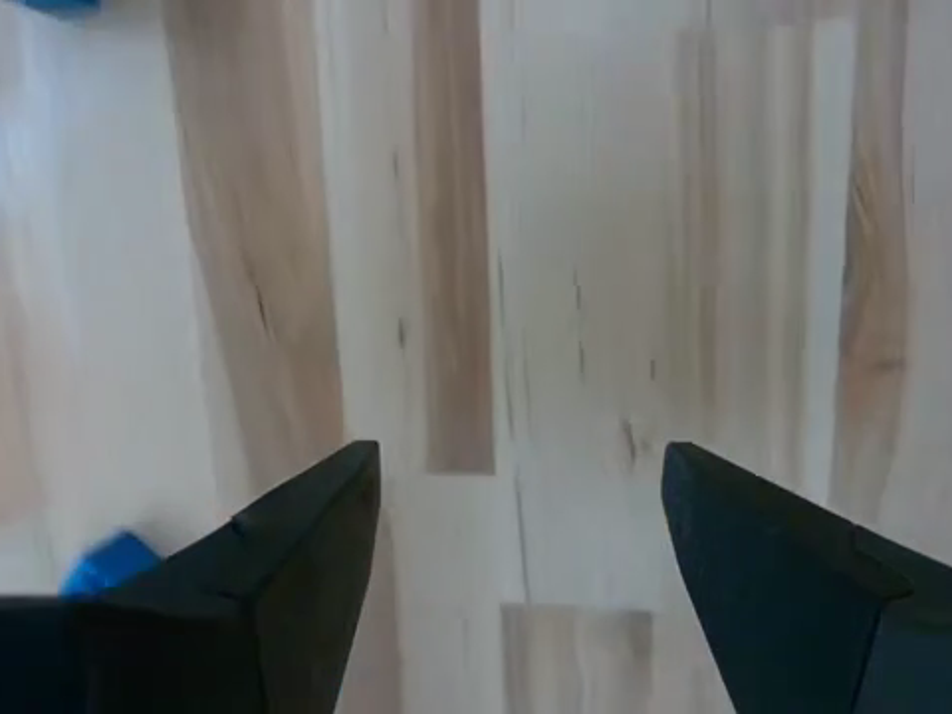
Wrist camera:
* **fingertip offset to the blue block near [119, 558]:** 12.4 centimeters left, 7.4 centimeters down and 7.4 centimeters forward.
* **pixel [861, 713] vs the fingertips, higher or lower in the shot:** Lower.
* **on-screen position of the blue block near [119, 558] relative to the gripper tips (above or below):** Below.
